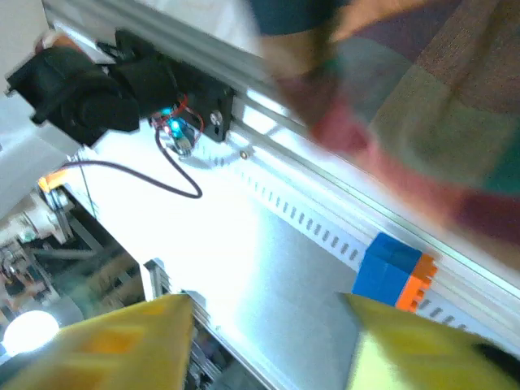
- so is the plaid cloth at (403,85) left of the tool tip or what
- Nope.
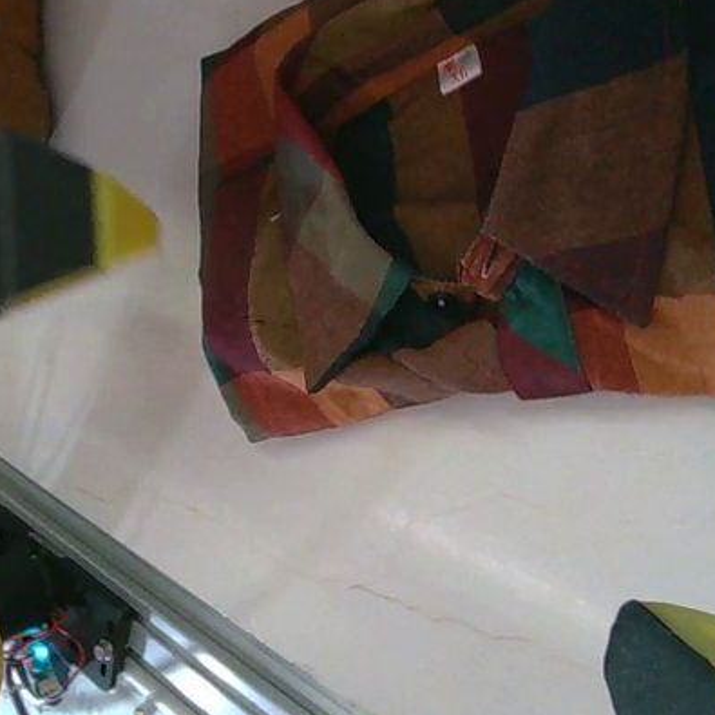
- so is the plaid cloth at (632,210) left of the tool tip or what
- Nope.
